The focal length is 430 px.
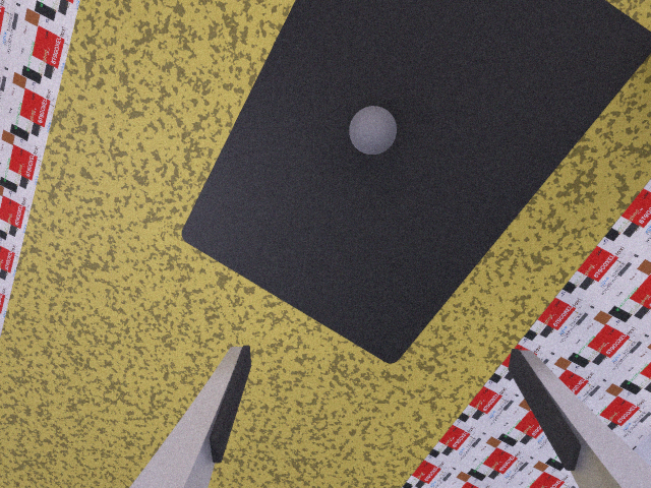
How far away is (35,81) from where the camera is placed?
1186mm

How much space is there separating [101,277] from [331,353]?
10.45 inches

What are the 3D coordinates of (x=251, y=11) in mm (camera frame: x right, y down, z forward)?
(-62, -197, 368)

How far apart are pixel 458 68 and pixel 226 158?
8.67 inches

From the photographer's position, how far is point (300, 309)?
455mm

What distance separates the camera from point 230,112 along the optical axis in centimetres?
39.8

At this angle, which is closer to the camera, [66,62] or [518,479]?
[66,62]

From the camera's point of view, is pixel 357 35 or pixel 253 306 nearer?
pixel 357 35

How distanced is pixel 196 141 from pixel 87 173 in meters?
0.123

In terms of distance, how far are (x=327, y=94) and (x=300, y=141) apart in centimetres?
4.8

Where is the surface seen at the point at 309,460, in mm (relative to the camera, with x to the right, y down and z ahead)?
(-19, 260, 523)

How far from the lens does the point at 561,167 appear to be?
0.375 metres

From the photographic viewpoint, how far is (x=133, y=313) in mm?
487

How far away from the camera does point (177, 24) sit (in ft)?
1.245

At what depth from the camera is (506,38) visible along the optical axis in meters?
0.348

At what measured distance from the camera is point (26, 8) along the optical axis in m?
1.125

